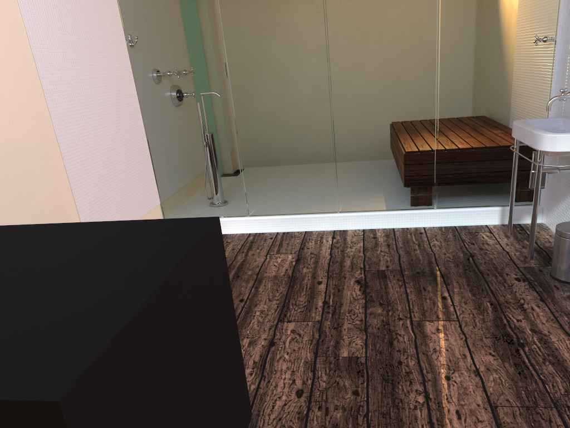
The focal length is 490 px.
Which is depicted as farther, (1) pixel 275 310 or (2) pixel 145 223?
(1) pixel 275 310

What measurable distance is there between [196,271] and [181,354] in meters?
0.22

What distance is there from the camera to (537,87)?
312 cm

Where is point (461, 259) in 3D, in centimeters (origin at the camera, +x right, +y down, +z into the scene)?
(105, 16, 294)

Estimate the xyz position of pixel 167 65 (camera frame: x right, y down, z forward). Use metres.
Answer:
(-0.81, -1.16, 3.39)

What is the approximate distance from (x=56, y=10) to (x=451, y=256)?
8.57 feet

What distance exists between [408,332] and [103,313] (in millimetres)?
1609

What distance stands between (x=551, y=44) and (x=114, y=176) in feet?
9.27

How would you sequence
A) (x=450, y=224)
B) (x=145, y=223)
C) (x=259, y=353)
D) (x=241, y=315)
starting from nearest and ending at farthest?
(x=145, y=223) → (x=259, y=353) → (x=241, y=315) → (x=450, y=224)

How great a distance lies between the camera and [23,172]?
228 centimetres

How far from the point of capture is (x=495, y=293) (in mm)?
2510

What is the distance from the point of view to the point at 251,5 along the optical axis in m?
3.19

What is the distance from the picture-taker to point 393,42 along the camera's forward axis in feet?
10.3

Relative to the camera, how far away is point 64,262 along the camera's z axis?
1.23m

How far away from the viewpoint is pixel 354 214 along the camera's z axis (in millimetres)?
3577

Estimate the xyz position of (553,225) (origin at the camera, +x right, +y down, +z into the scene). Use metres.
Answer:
(1.76, -0.05, 3.23)

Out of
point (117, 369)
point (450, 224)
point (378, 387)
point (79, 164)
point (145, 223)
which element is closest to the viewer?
point (117, 369)

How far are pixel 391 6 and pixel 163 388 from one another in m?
2.83

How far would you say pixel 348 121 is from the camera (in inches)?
132

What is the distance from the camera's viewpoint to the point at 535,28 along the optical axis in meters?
3.01

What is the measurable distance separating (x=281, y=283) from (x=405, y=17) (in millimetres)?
1830

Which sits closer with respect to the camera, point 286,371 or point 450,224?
point 286,371

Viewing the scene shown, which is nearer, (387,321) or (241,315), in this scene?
(387,321)
